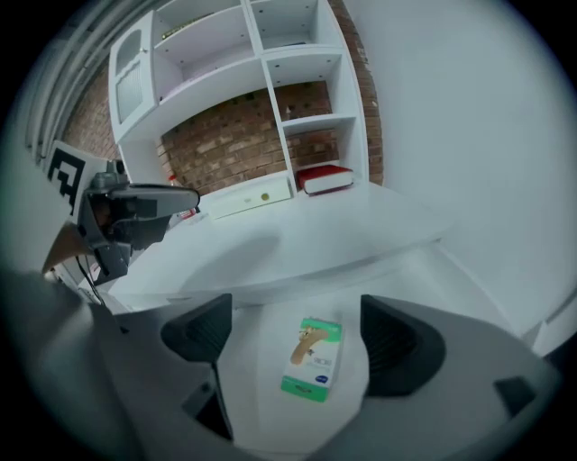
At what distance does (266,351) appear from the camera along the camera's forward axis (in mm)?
200

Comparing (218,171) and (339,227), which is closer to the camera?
(339,227)

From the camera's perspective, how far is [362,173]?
46.2 cm

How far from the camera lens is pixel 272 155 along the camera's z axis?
690 millimetres

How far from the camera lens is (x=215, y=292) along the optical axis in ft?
0.653

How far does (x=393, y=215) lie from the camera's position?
26.2 centimetres

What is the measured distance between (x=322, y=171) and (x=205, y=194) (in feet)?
2.350

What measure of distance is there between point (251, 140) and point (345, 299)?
80.7cm

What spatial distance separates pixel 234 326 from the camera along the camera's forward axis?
25.1 cm

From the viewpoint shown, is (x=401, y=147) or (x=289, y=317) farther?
(x=401, y=147)

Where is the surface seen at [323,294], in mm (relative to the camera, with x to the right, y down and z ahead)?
(67, 144, 276)

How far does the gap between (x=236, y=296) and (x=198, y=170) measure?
78.6 centimetres

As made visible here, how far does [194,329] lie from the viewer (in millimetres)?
43

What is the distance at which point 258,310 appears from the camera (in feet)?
0.905

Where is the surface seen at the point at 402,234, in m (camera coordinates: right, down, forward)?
(0.200, 0.010, 0.208)

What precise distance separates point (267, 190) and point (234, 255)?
26.9 centimetres

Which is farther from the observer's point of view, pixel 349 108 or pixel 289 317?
pixel 349 108
